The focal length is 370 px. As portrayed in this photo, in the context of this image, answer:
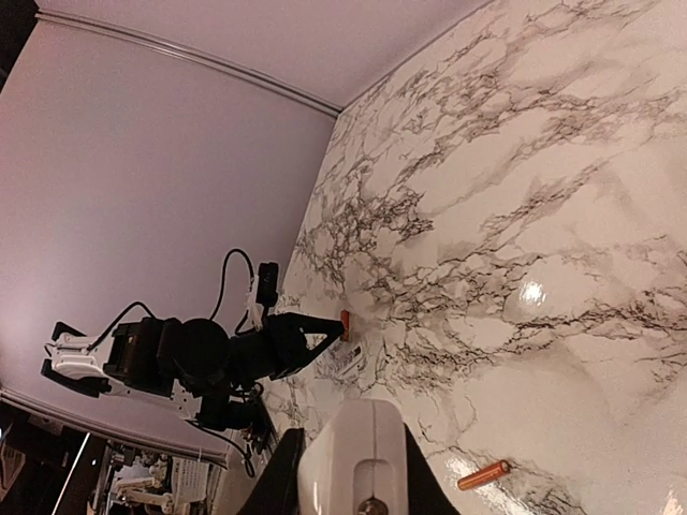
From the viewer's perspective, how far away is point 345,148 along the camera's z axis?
76.5 cm

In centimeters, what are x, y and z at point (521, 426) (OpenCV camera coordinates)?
(12.3, 11.4, 20.6)

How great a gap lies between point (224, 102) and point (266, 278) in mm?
642

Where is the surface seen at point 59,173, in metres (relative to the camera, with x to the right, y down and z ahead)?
(-0.704, -0.208, 0.748)

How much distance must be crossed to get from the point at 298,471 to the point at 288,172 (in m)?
0.915

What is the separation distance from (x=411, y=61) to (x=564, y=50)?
360 mm

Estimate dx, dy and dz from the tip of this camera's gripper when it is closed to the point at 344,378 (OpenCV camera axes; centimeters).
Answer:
(0.9, 10.7, 36.2)

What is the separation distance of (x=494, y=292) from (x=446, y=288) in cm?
6.4

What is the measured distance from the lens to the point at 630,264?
0.557 ft

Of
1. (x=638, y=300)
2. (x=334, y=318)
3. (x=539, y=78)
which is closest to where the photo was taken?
(x=638, y=300)

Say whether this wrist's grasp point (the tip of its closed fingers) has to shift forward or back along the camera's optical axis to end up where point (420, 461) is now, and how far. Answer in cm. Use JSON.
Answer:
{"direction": "back", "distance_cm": 2.0}

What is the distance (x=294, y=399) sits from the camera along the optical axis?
0.586 meters

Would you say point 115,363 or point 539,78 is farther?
point 115,363

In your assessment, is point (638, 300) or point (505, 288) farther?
point (505, 288)

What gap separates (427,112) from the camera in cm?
46.6

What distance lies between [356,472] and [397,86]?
2.093 feet

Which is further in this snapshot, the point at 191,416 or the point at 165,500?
the point at 165,500

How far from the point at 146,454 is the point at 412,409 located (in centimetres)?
136.8

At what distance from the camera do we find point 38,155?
2.375 ft

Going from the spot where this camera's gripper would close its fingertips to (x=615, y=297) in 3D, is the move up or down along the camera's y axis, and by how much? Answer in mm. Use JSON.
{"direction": "up", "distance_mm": 26}

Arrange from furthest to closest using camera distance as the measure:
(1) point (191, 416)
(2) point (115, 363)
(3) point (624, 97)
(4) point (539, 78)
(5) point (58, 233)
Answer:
(5) point (58, 233), (1) point (191, 416), (2) point (115, 363), (4) point (539, 78), (3) point (624, 97)

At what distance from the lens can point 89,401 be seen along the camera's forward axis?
0.785m

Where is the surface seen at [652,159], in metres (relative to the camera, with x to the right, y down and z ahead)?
(0.197, -0.059, 0.166)

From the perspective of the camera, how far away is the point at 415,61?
1.819ft

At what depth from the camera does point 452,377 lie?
0.930 feet

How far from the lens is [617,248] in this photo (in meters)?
0.181

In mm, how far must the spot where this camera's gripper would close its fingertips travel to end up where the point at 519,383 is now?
181
